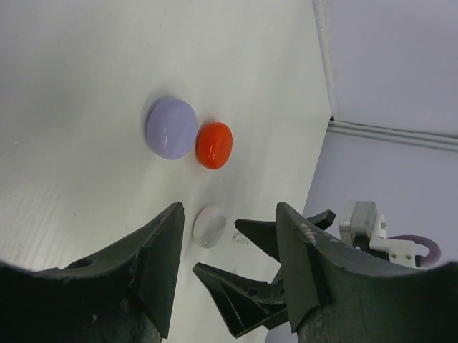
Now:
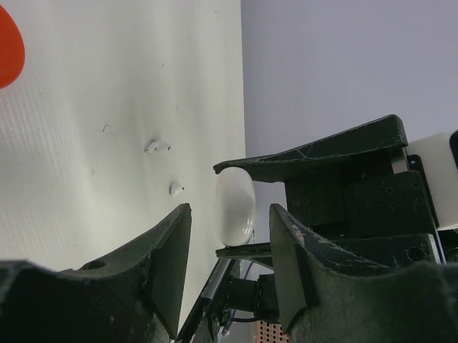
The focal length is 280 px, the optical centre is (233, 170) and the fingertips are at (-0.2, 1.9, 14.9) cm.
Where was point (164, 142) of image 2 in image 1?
[245, 238]
